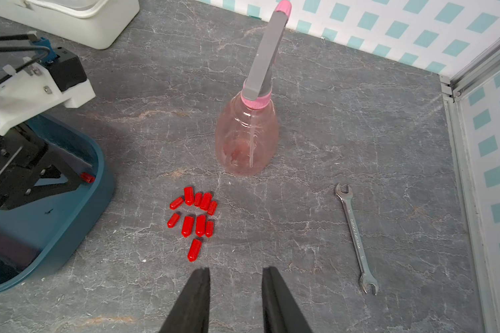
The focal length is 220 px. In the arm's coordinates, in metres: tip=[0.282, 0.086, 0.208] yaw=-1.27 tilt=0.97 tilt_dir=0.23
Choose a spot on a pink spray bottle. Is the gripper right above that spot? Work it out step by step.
Pink spray bottle: pixel (246, 136)
Spot straight below the gripper: (220, 289)
Offset right in the image ≈ 0.021 m
Offset up in the image ≈ 0.148 m
Image right, in the arm's axes = (cos(yaw), sin(yaw)) = (cos(-1.27), sin(-1.27)) = (0.296, -0.955)
Image up, in the arm's axes = (-sin(yaw), cos(yaw)) = (0.955, 0.296)
Move = offset right × image right + offset up × image up = 0.021 × (0.296, -0.955) + 0.148 × (0.955, 0.296) = (0.148, 0.024) m
New position = tip + move = (0.282, 0.086) + (0.148, 0.024) = (0.430, 0.110) m
Length of the move = √(0.148² + 0.024²) = 0.150 m
Lined up (within 0.02 m)? 0.150 ≥ 0.02, so no
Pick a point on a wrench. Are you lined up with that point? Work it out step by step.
Wrench: pixel (368, 281)
Spot straight below the gripper: (220, 289)
Offset right in the image ≈ 0.187 m
Offset up in the image ≈ 0.010 m
Image right, in the arm's axes = (cos(yaw), sin(yaw)) = (cos(-1.27), sin(-1.27)) = (0.296, -0.955)
Image up, in the arm's axes = (-sin(yaw), cos(yaw)) = (0.955, 0.296)
Move = offset right × image right + offset up × image up = 0.187 × (0.296, -0.955) + 0.010 × (0.955, 0.296) = (0.065, -0.176) m
New position = tip + move = (0.282, 0.086) + (0.065, -0.176) = (0.347, -0.090) m
Length of the move = √(0.065² + (-0.176)²) = 0.188 m
Lined up (within 0.02 m)? 0.188 ≥ 0.02, so no
